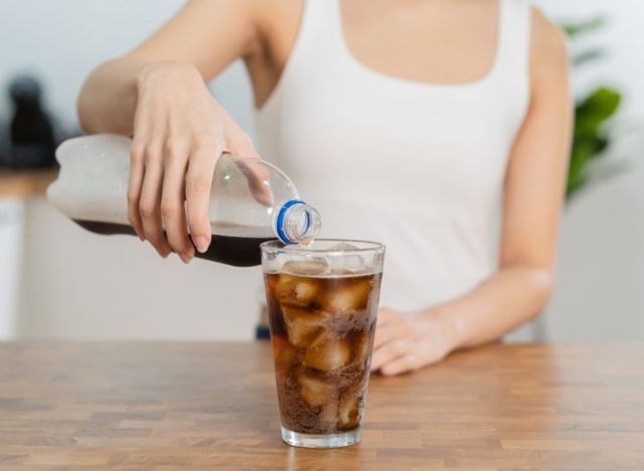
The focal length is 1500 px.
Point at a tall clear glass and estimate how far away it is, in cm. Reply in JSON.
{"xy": [323, 334], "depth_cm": 114.8}
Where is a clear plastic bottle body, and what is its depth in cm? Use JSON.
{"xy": [230, 205], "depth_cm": 128.2}
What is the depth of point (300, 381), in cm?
116.3
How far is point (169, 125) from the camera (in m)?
1.231
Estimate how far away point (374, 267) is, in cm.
117.5
